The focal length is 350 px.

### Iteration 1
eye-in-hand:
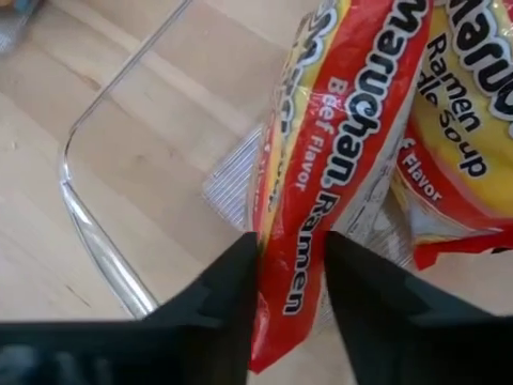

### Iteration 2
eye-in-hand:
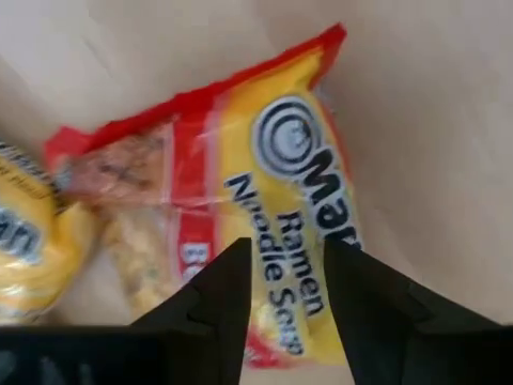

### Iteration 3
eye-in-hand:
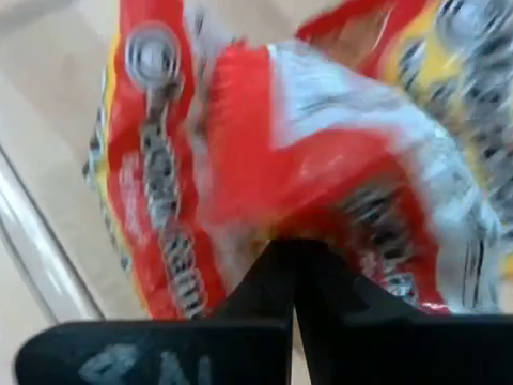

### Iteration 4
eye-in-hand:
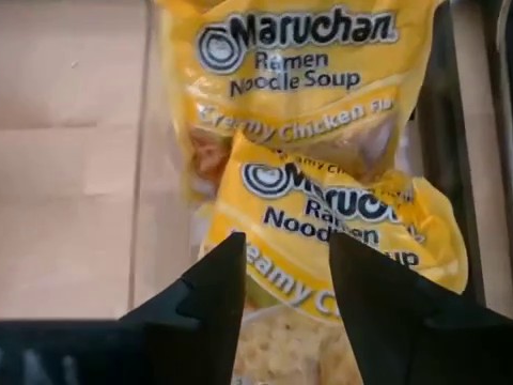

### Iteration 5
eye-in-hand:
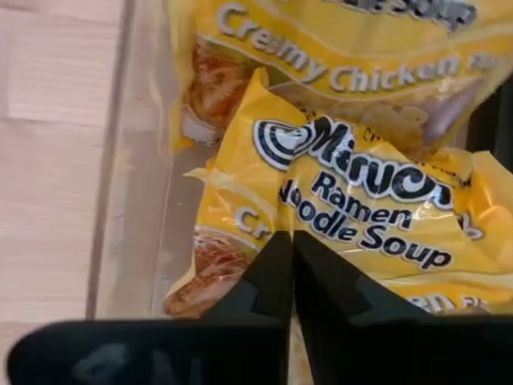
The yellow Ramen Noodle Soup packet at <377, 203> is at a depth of 112 mm.
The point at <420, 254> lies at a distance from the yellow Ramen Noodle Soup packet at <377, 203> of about 22 mm.
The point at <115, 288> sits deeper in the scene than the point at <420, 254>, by 55 mm.
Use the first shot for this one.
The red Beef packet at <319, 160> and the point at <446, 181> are 67 mm apart.
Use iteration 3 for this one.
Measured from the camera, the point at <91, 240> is 192 mm away.
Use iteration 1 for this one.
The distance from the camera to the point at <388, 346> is 66 mm.
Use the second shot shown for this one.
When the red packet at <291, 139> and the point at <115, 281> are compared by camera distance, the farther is the point at <115, 281>.
